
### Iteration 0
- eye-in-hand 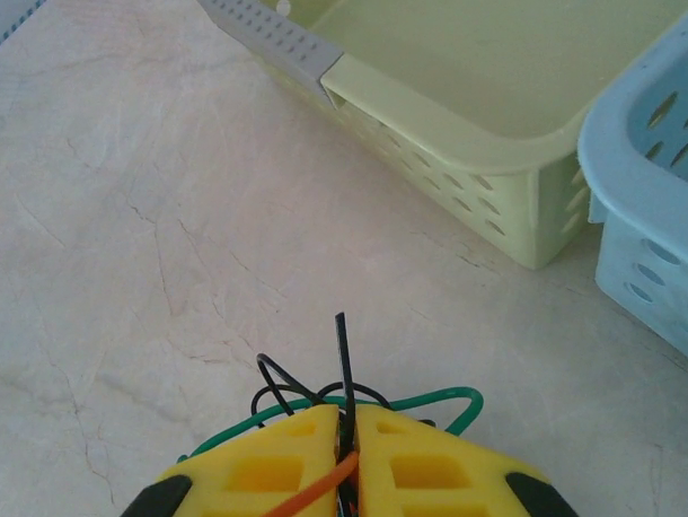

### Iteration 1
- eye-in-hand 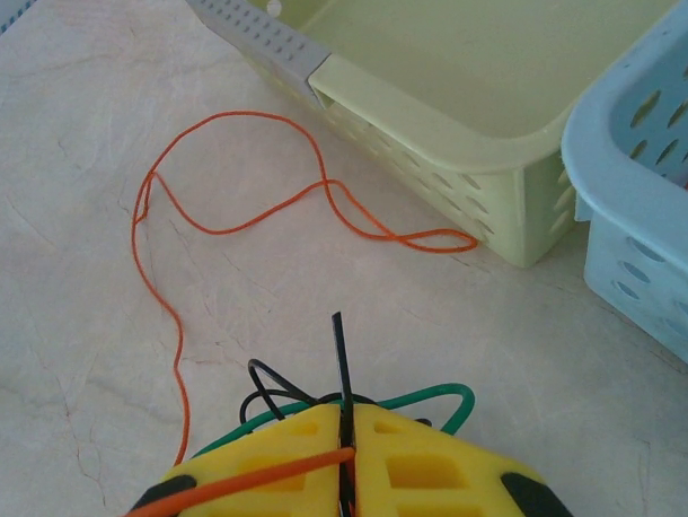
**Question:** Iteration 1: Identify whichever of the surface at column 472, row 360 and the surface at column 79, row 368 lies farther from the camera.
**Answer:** The farther one is the surface at column 79, row 368.

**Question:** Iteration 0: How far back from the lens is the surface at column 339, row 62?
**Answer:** It's roughly 11.7 centimetres from the lens.

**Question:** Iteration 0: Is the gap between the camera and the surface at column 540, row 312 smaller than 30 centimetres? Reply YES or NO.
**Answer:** YES

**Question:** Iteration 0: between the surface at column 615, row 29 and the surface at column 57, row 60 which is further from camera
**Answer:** I'd go with the surface at column 57, row 60.

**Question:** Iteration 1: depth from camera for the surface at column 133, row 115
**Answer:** Roughly 29.3 centimetres.

